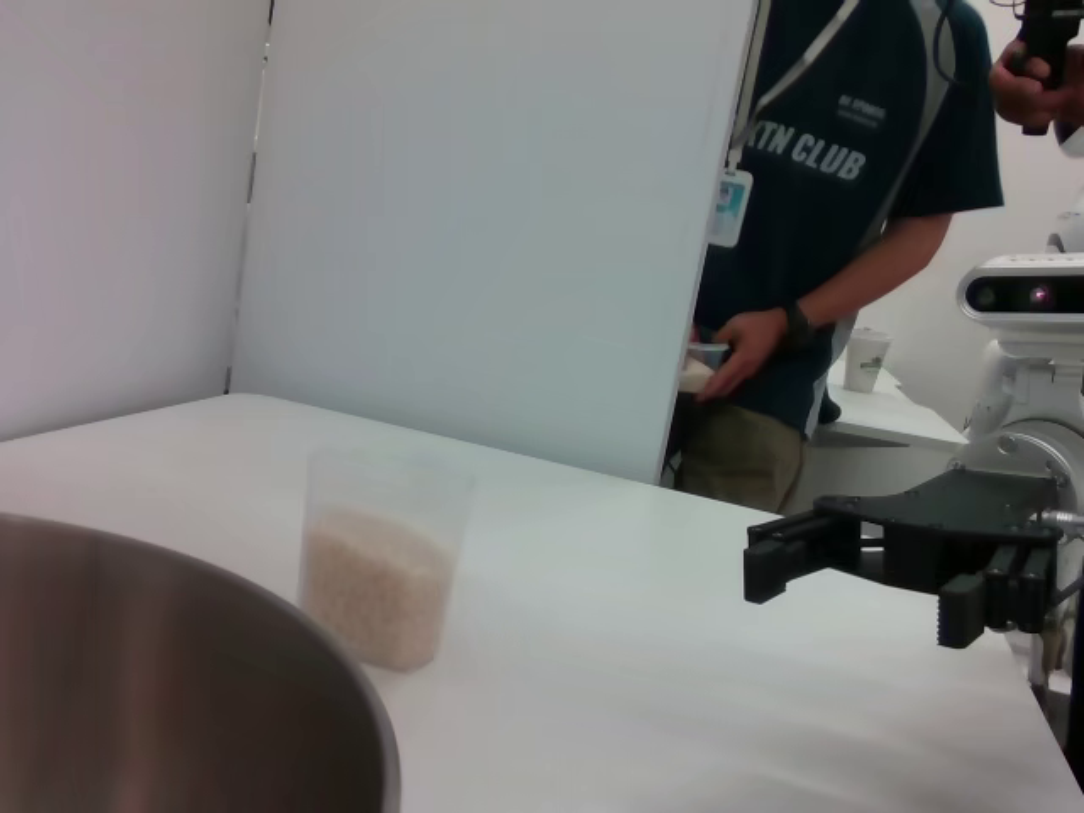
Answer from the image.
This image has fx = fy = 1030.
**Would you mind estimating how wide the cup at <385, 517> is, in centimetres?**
Looks like 6.0 cm.

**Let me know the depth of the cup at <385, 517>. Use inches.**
It's roughly 15.3 in from the lens.

